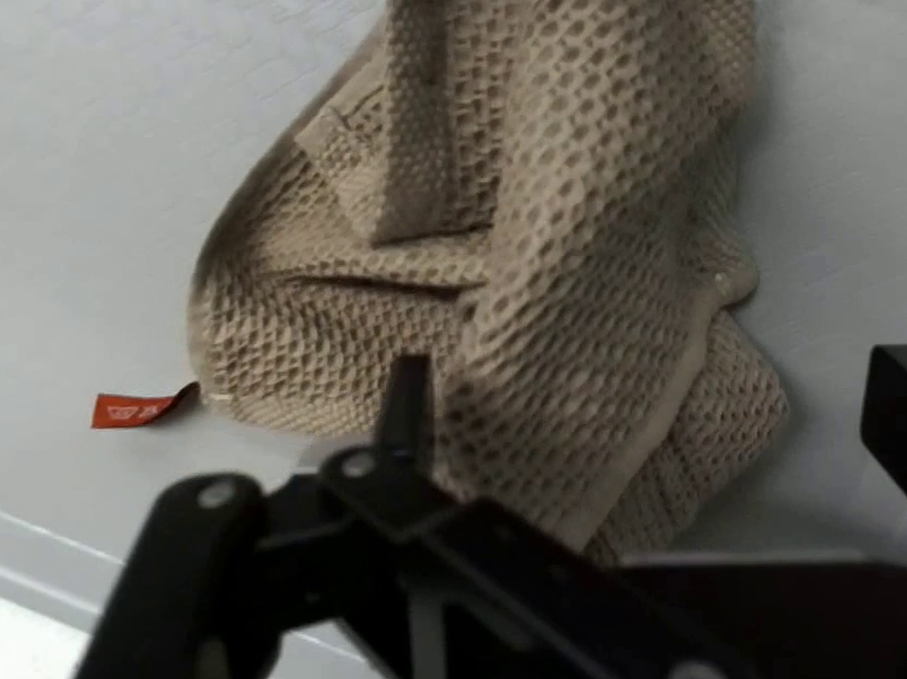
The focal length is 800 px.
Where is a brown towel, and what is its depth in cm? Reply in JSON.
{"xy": [601, 223], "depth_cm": 17.2}
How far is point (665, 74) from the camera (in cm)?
17.4
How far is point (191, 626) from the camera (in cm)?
8.3
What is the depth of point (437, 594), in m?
0.092
